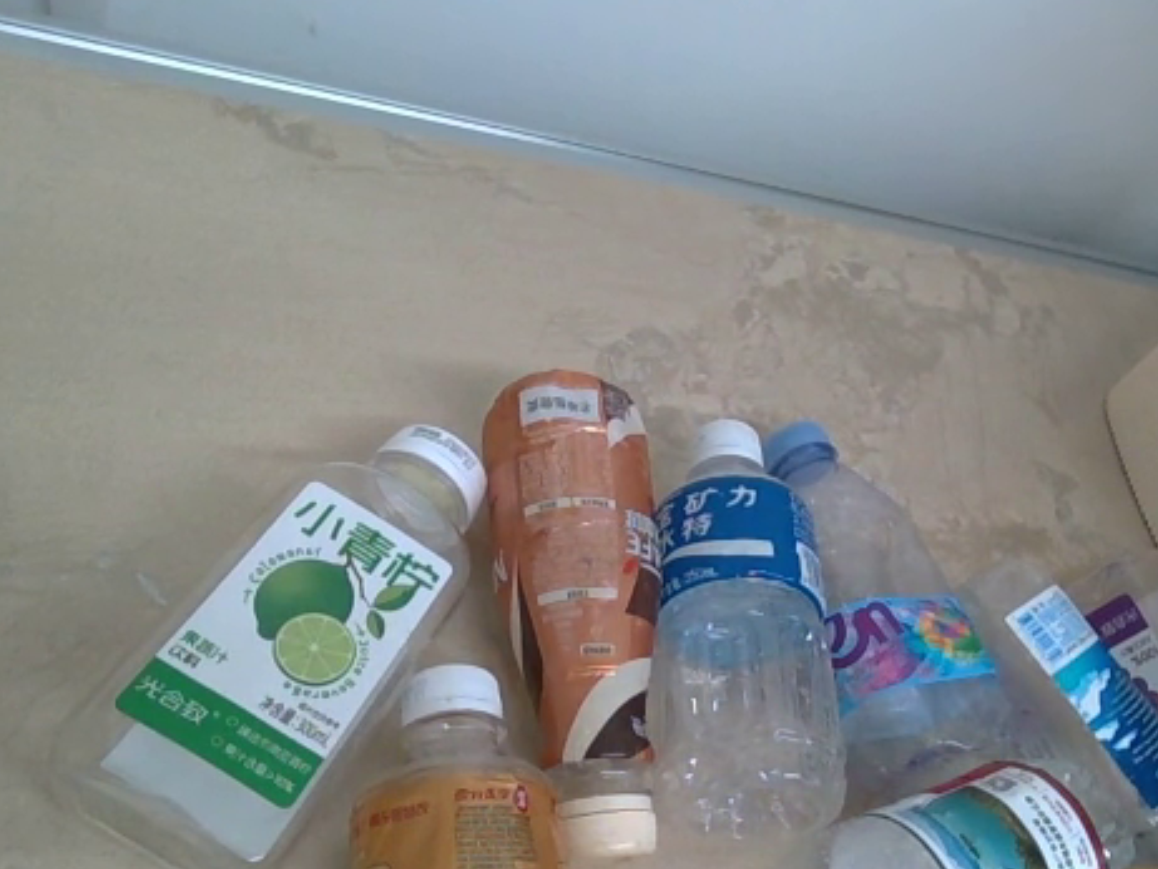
required jaw opening for the label at (262, 681):
53 millimeters
physical length of the lime-labelled bottle at (219, 729):
156 millimeters
3D dist the lime-labelled bottle at (219, 729) to the label at (262, 681):
18 millimeters
object width the lime-labelled bottle at (219, 729):
61 millimeters
